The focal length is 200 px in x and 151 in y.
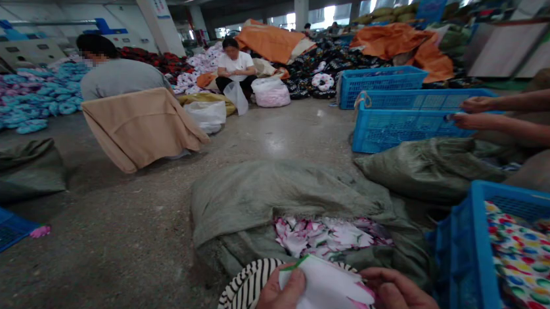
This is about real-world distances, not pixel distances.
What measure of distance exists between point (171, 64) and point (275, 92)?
8.674 feet

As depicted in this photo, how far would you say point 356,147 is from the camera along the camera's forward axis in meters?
1.464

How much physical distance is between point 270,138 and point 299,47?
7.324 ft

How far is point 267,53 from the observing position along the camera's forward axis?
307.6 centimetres

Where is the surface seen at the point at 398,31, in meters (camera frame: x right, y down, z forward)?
(1.639, -2.183, 2.780)

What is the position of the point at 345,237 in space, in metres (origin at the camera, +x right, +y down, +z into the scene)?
(0.238, 0.378, 0.716)

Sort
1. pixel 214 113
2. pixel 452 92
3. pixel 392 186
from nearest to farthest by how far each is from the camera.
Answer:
pixel 392 186, pixel 452 92, pixel 214 113

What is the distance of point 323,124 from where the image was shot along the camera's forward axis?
6.437 feet

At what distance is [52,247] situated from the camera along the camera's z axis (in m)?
0.890

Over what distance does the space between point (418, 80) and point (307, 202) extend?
76.59 inches

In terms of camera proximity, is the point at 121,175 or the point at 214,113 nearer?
the point at 121,175

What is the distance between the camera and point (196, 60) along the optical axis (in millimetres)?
3674

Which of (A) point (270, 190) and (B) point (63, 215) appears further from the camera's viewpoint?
(B) point (63, 215)

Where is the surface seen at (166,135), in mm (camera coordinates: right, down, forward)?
(-700, -162, 1245)

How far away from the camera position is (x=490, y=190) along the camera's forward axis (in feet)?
1.926

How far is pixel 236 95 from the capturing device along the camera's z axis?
2.116 meters

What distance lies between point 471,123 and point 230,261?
0.970 m

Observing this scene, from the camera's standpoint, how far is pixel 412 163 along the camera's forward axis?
91.1cm

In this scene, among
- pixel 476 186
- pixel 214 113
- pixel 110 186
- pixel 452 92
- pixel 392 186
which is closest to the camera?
pixel 476 186

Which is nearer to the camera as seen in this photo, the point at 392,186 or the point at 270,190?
the point at 270,190

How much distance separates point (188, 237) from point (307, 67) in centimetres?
301.9

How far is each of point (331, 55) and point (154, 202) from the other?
2969 millimetres

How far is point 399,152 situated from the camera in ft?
3.233
